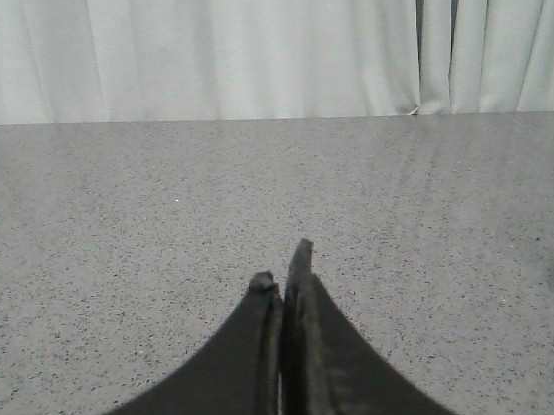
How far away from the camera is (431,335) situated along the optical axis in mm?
385

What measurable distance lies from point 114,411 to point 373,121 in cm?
79.5

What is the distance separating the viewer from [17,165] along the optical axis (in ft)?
2.203

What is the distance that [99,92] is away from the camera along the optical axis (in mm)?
787

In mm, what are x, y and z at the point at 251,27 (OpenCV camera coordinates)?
(-40, -281, 761)

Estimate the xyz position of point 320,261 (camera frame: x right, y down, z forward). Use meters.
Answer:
(0.042, 0.052, 0.472)

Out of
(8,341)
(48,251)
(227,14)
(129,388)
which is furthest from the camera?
(227,14)

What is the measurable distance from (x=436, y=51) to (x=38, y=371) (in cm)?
70.7

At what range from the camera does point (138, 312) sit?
41.4 centimetres

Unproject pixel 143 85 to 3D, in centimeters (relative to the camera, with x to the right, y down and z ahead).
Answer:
(-21.1, -19.5, 78.3)

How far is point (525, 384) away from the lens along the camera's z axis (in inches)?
13.53

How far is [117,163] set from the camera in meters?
0.675

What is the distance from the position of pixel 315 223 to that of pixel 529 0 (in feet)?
1.781

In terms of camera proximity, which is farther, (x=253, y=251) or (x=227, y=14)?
(x=227, y=14)

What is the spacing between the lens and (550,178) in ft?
2.046

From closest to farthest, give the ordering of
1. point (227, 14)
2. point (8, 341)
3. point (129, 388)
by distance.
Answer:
point (129, 388) < point (8, 341) < point (227, 14)

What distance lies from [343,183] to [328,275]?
0.190 metres

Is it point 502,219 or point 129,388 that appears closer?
point 129,388

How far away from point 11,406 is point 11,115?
602mm

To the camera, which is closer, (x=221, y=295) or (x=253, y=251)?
(x=221, y=295)

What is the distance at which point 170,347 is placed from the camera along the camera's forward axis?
14.92 inches

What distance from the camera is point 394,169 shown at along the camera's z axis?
25.66 inches

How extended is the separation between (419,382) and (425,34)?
0.598 m
